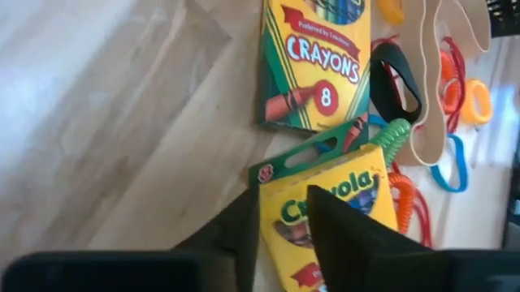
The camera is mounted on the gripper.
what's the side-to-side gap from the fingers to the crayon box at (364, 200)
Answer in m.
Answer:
right 0.041
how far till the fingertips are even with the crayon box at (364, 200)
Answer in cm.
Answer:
1.8
